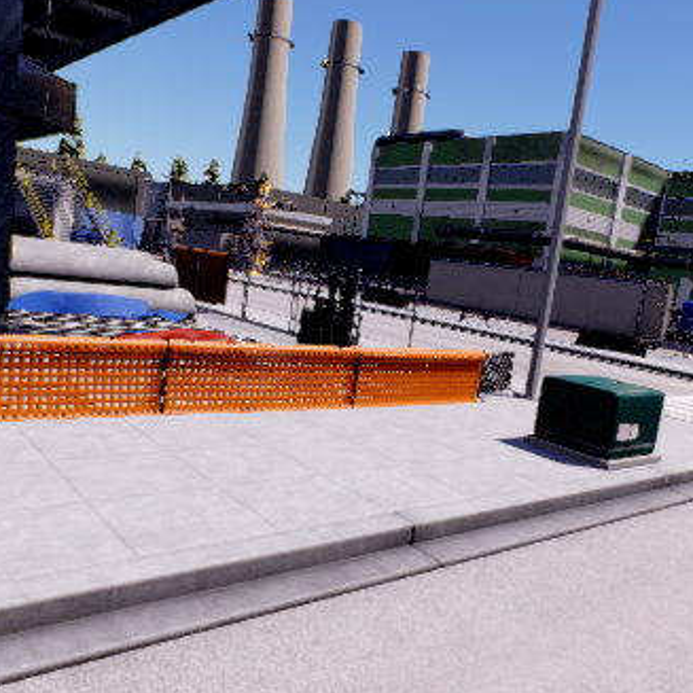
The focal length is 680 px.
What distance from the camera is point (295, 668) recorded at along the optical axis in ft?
14.3

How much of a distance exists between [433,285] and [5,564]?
129 feet

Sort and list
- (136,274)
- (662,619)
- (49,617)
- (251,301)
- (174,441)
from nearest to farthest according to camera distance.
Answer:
(49,617)
(662,619)
(174,441)
(136,274)
(251,301)

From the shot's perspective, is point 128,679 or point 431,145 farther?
point 431,145

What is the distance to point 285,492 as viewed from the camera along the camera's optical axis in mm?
6894

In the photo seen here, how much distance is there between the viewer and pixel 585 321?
33502mm

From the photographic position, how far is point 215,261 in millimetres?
25903

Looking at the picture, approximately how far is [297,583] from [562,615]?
221 centimetres

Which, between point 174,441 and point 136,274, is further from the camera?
point 136,274

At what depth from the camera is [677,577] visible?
254 inches

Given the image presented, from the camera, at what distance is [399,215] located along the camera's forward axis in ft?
226

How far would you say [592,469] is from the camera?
9218 mm

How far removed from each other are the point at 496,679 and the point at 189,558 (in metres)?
2.40

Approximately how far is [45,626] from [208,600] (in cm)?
107

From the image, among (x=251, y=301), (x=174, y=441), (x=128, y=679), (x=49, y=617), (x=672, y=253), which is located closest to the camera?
(x=128, y=679)

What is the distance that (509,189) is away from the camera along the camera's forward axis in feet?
189

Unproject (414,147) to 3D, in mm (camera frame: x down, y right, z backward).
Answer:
(-19454, 6975, -67408)

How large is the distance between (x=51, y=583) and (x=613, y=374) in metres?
22.9

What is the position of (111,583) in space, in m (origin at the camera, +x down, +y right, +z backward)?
(1.63, -1.58, -4.68)

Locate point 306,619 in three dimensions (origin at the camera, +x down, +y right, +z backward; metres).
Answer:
(2.04, -0.28, -4.98)

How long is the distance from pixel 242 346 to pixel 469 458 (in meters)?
3.63

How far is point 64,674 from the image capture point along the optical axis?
4091mm

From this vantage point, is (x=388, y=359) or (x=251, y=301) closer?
(x=388, y=359)
